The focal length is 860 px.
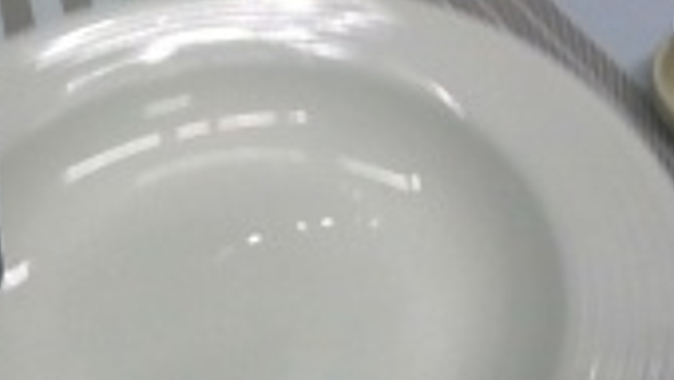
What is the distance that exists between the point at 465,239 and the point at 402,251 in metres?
0.017

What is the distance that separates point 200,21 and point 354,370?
118 mm

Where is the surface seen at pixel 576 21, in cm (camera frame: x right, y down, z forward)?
(8.9, -6.2, 31.3)

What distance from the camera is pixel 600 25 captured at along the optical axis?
1.022 ft

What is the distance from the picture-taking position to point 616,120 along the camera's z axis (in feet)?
0.740

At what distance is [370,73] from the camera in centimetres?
25.4

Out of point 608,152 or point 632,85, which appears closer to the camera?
point 608,152

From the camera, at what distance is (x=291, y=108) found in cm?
25.7

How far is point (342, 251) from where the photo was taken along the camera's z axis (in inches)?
9.22

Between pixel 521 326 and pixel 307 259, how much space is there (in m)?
0.059

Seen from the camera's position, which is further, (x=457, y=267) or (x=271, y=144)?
(x=271, y=144)

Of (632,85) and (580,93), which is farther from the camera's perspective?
(632,85)

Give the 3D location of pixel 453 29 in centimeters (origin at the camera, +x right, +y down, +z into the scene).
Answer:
(3.5, -4.8, 25.5)

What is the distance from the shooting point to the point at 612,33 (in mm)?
308

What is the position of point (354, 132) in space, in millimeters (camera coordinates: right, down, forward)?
(5, -17, 253)

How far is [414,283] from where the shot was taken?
22.7 cm

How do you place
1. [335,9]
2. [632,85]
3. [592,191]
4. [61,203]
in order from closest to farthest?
[592,191] → [61,203] → [335,9] → [632,85]

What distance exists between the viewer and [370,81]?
0.253 meters

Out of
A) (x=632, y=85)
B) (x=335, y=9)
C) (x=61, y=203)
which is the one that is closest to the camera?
(x=61, y=203)

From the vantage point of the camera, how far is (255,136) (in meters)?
0.255

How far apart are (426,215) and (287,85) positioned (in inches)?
2.29

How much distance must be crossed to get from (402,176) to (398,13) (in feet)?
0.171

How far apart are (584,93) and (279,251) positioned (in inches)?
3.67
